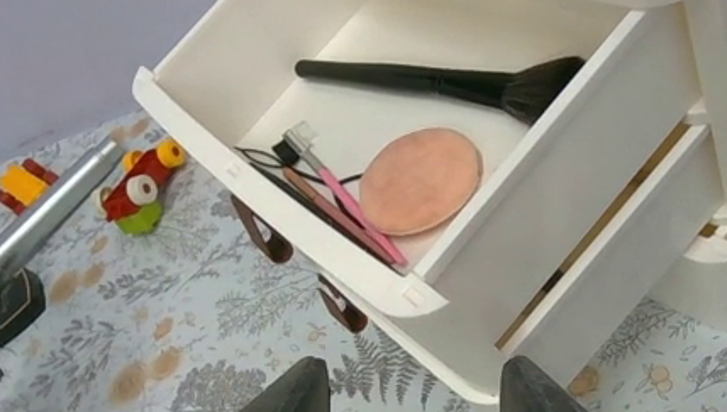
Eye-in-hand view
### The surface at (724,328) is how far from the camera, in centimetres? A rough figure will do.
40 centimetres.

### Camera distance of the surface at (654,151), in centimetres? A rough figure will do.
Around 32 centimetres.

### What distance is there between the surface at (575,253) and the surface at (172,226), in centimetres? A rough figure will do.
Close to 50 centimetres.

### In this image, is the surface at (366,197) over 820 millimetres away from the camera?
no

